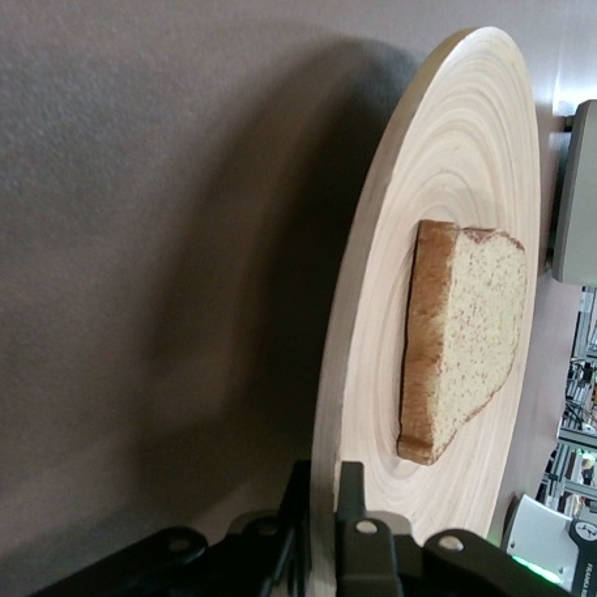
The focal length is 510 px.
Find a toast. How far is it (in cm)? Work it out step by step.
Pixel: (467, 335)
Edge pixels: (450, 444), (475, 228)
Size in the image = √((475 − 450)² + (444 − 228)²) = 217 px
Real size ≈ 10.5 cm
Distance from the camera = focal length × real size ÷ size in the image = 510 × 10.5 ÷ 217 = 24.7 cm
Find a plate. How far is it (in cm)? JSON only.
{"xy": [460, 131], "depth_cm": 22.7}
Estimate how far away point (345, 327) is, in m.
0.131
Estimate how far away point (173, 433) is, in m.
0.146
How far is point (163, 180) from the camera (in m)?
0.129
